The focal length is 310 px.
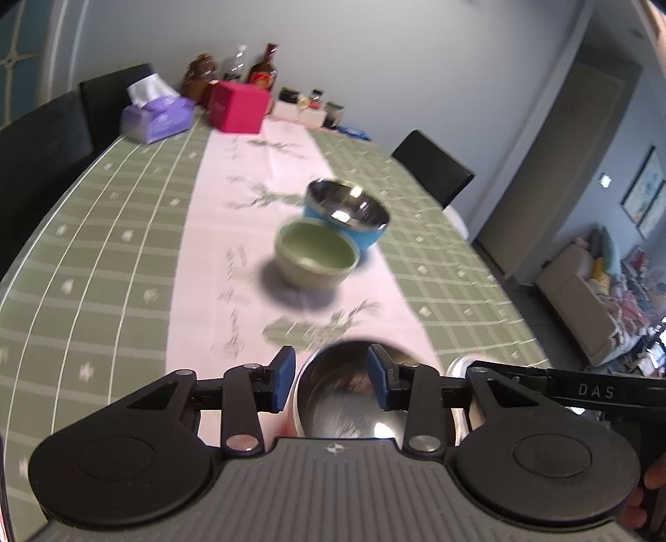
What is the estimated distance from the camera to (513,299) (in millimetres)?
2310

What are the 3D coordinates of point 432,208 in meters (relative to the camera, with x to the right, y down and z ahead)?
(0.261, -0.185, 0.786)

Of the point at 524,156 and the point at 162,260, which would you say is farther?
the point at 524,156

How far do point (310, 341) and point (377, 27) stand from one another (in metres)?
1.18

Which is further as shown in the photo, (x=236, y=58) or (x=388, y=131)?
(x=388, y=131)

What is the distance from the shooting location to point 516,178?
2529 millimetres

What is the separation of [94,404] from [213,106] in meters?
0.79

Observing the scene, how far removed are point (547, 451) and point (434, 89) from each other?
1.43 meters

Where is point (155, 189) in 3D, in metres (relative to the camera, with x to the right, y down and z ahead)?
(-0.285, -0.142, 0.423)

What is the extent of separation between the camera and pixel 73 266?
26.2cm

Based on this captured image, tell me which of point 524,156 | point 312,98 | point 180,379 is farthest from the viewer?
point 524,156

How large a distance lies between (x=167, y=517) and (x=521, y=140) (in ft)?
6.15

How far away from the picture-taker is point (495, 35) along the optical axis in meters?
0.94

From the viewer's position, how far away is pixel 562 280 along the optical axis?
222.2 centimetres

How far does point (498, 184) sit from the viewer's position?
153.5cm

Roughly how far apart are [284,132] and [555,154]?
2.52m

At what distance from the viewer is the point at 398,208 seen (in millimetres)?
697

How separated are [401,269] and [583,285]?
2.52 m

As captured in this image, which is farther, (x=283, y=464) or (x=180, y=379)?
(x=180, y=379)

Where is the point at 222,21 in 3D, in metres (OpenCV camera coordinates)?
(-0.386, -0.890, 0.750)

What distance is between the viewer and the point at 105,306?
0.821 ft

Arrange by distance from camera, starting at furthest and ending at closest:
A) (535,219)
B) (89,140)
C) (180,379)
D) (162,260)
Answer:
(535,219) > (89,140) > (162,260) > (180,379)

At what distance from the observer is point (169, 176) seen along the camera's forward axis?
1.533 feet
